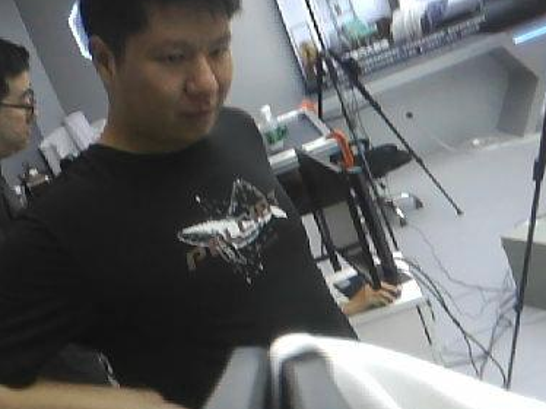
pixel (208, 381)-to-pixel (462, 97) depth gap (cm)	343
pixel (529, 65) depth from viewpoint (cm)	407
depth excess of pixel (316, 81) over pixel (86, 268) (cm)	338
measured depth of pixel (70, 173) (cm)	76
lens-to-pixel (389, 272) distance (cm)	185
